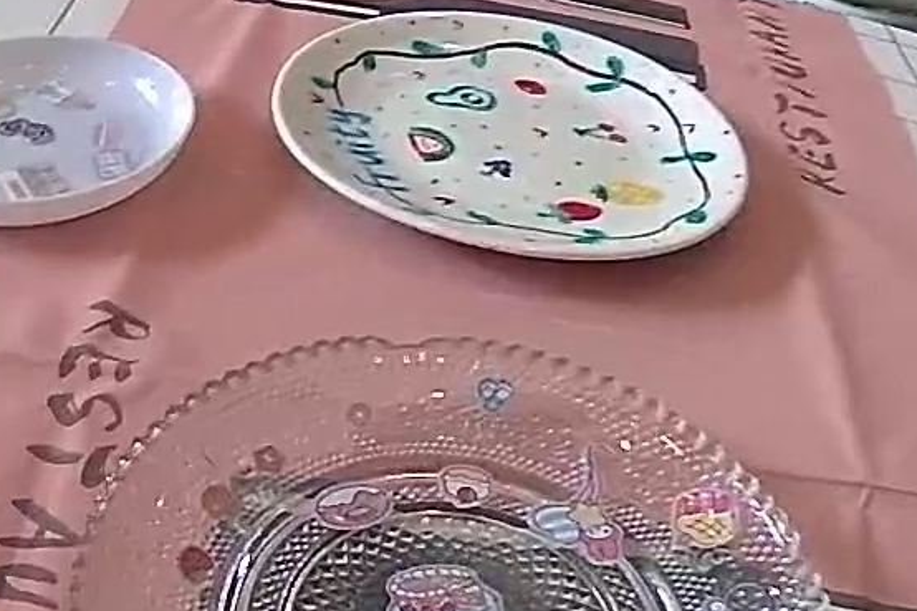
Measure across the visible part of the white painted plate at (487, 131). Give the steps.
Physical size ≈ 14.8 cm
Edges: (284, 69), (744, 201)
Size in pixels = √((744 - 284)² + (201 - 69)²) = 479 px
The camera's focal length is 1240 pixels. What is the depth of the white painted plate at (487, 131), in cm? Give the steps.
Depth = focal length · physical size / size in pixels = 1240 · 14.8 / 479 = 38.3 cm
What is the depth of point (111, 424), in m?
0.27
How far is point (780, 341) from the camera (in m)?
0.34
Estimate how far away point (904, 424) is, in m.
0.32
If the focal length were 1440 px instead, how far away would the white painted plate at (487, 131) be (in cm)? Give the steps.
Depth = focal length · physical size / size in pixels = 1440 · 14.8 / 479 = 44.5 cm
